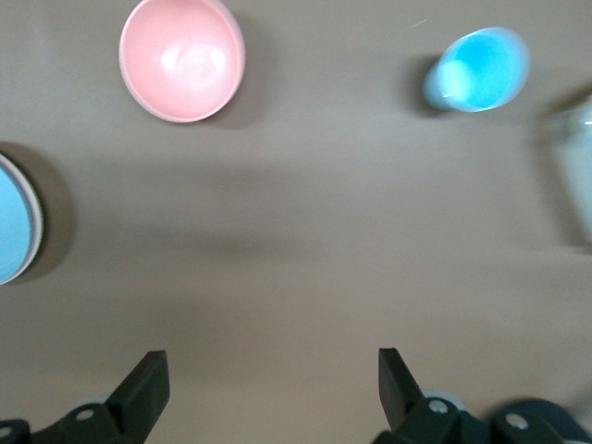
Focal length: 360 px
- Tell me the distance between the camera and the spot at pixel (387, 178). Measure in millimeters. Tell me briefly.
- Roughly 461 millimeters from the viewpoint.
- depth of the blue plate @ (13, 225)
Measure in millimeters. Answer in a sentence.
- It's roughly 463 millimeters from the lens.
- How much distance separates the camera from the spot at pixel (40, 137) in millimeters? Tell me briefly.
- Somewhere near 462 millimeters.
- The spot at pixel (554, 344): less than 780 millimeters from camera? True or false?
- True.
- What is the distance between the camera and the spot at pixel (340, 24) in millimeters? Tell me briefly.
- 425 millimeters, roughly.
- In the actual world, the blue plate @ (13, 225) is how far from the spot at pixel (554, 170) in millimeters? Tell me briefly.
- Straight line: 704 millimeters.
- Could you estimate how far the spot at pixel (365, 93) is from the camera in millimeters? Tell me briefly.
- About 440 millimeters.
